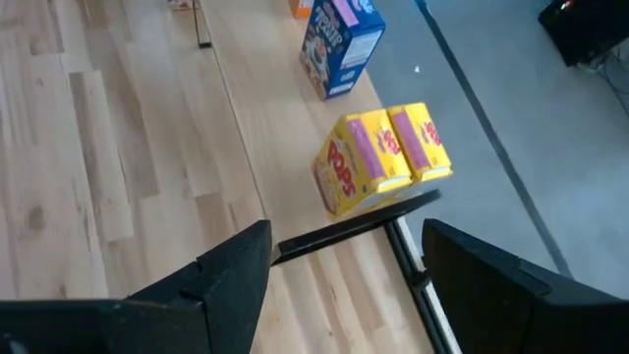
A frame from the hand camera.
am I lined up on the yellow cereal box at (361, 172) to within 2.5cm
No.
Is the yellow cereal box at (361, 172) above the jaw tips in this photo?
Yes.
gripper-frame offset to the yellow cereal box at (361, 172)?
Right: 2.3cm, down: 3.6cm and forward: 16.1cm.
